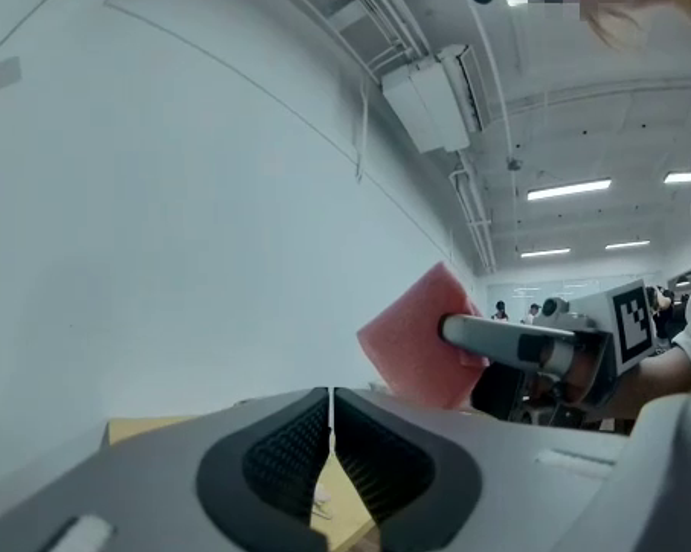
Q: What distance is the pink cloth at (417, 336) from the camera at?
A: ~18 centimeters
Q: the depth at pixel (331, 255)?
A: ~119 centimeters
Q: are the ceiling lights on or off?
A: switched on
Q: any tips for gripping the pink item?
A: pinch an edge or corner gently
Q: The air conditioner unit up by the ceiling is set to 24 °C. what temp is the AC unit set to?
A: 24 °C
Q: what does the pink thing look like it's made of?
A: It looks like a soft, fuzzy fabric, maybe a towel or sponge cloth.
